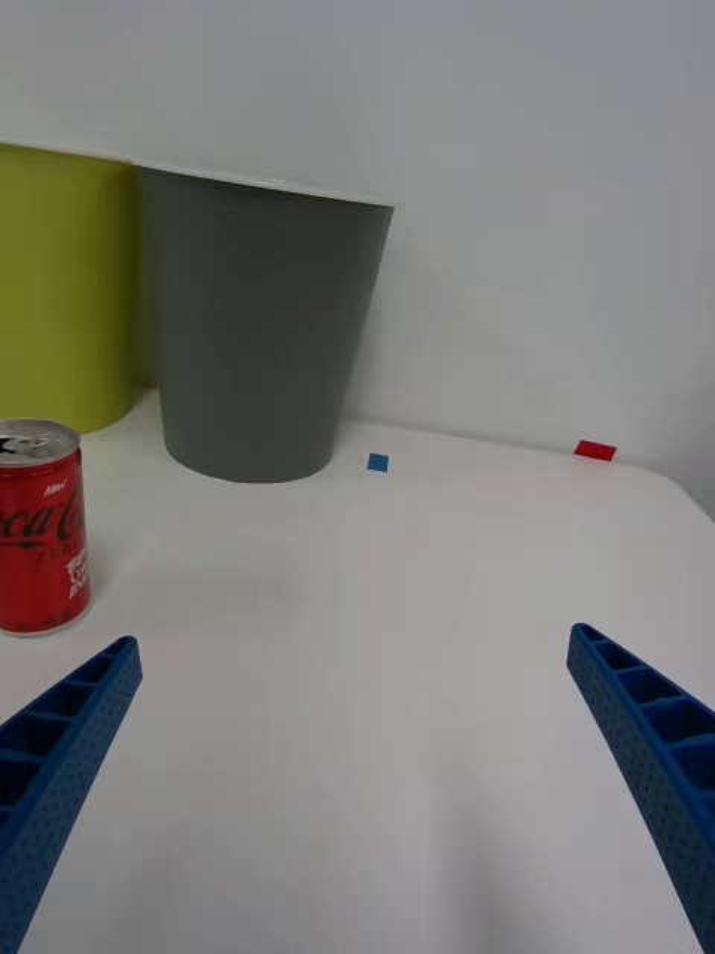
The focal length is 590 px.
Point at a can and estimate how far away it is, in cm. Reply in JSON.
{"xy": [43, 538], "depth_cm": 28.1}
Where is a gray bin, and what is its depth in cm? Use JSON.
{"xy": [259, 325], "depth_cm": 42.4}
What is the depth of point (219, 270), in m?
0.402
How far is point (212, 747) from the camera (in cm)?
26.5
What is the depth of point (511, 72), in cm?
50.2
